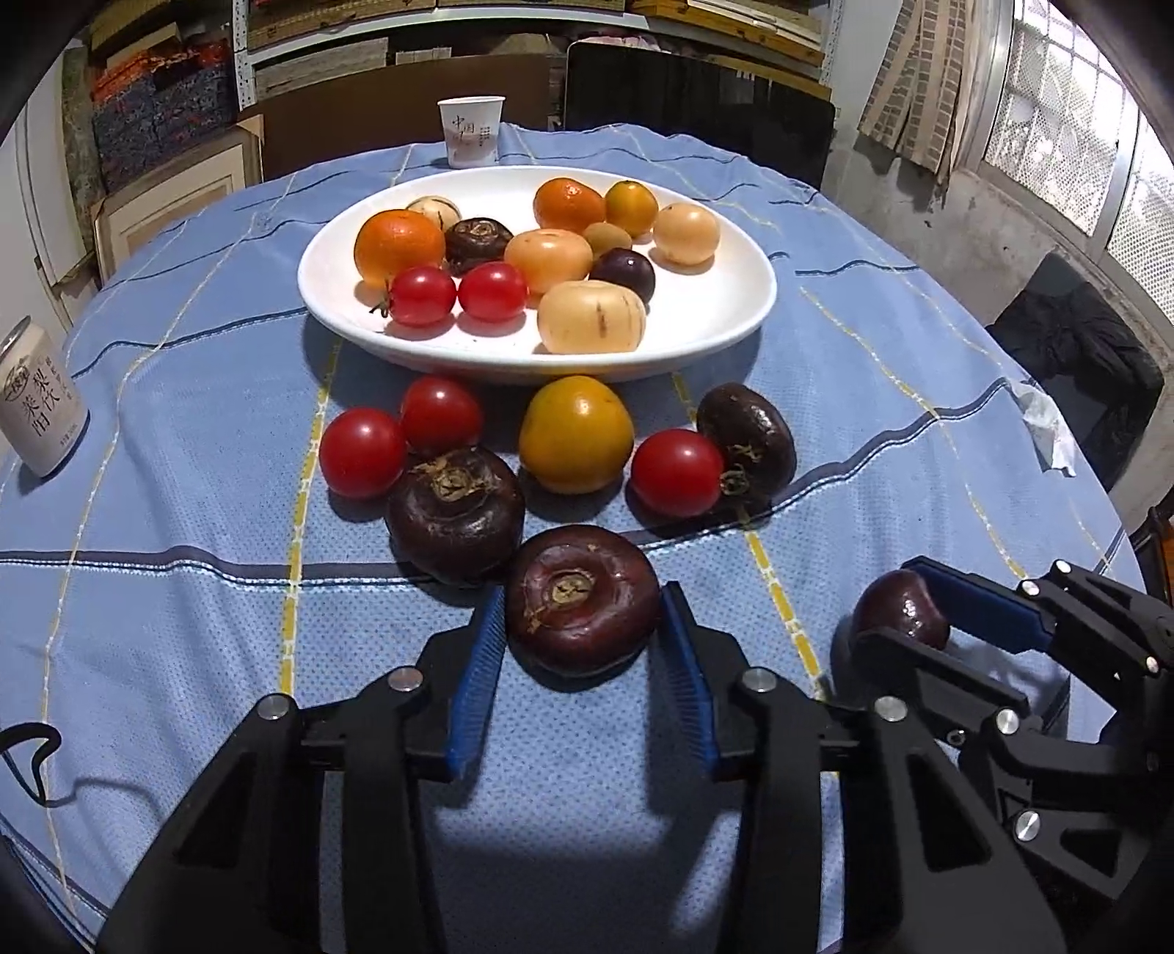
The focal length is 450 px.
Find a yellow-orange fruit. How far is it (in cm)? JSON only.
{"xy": [577, 434], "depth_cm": 13.4}
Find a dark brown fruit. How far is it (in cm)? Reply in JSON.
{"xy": [584, 599], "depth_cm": 11.3}
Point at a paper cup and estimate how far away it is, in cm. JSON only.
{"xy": [472, 130], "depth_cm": 35.9}
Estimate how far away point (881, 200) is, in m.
1.102
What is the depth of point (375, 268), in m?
0.183
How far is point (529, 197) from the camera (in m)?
0.286
